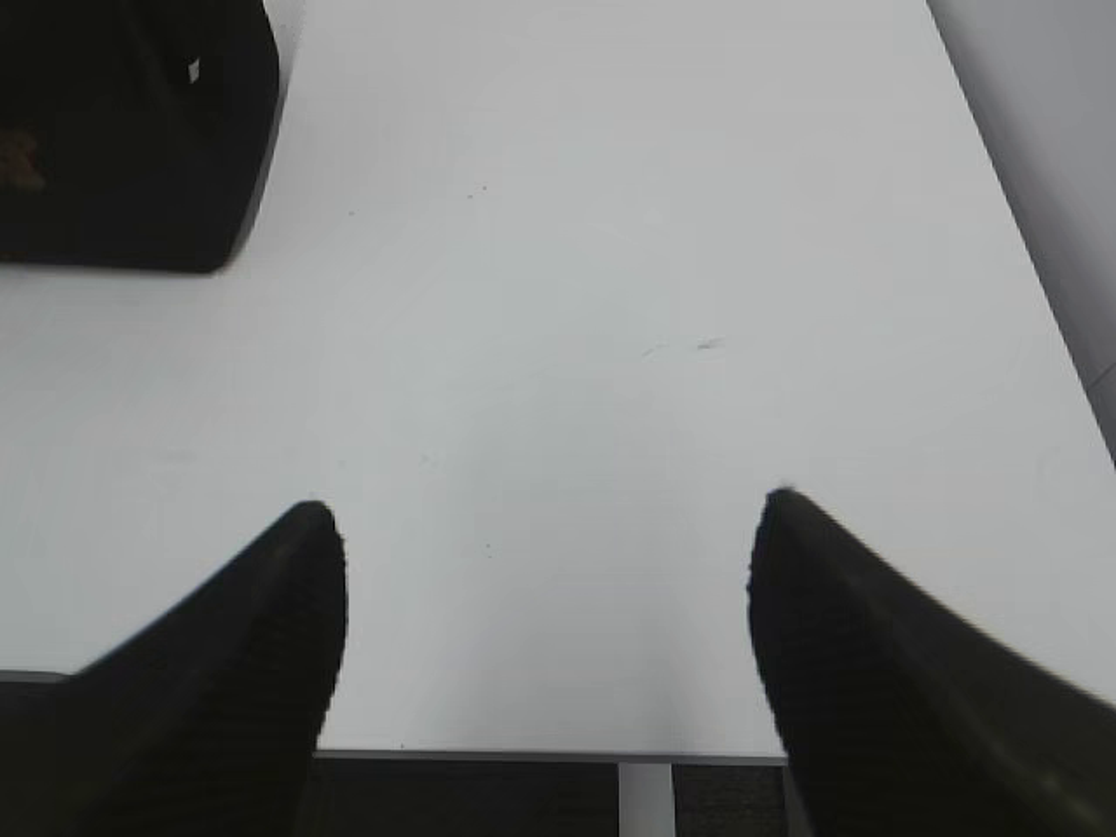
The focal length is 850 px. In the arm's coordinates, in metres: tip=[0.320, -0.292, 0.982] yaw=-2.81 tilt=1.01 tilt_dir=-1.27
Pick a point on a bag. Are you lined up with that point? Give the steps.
Bag: pixel (121, 121)
Going straight down, the gripper lands at: (514, 798)
Error right in the picture ≈ -0.162 m
Error up in the picture ≈ 0.239 m
Picture right, in the arm's axes = (cos(yaw), sin(yaw)) = (cos(-2.81), sin(-2.81)) = (-0.946, -0.326)
Picture up, in the arm's axes = (-sin(yaw), cos(yaw)) = (0.326, -0.946)
Move = error right × picture right + error up × picture up = -0.162 × (-0.946, -0.326) + 0.239 × (0.326, -0.946) = (0.231, -0.173) m
New position = tip + move = (0.320, -0.292) + (0.231, -0.173) = (0.551, -0.465) m
Length of the move = √(0.231² + (-0.173)²) = 0.289 m
Lined up (within 0.02 m)? 0.289 ≥ 0.02, so no
